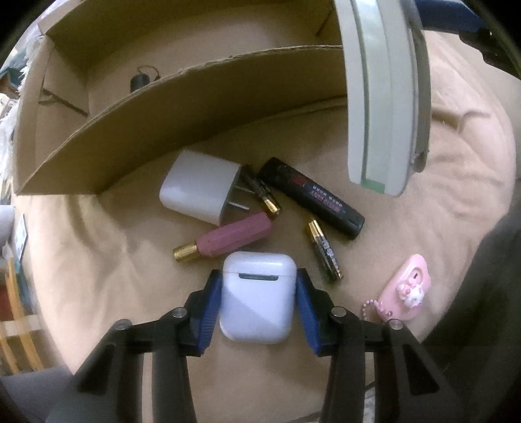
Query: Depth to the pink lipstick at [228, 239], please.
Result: 0.119 metres.
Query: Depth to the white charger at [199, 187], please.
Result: 0.119 metres.
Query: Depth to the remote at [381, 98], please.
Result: 0.040 metres.
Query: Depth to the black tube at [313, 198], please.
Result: 0.131 metres.
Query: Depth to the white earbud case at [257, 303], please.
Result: 0.100 metres.
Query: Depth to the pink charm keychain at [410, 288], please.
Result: 0.110 metres.
